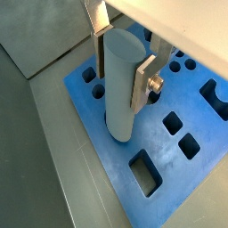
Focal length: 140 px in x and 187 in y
distance from the surface at (78, 74) to the bright blue board located at (116, 169) is roughly 0.14 m
The depth of the bright blue board located at (116, 169) is 0.20 m.
The distance of the surface at (79, 60) from the surface at (146, 163) is about 0.23 m.
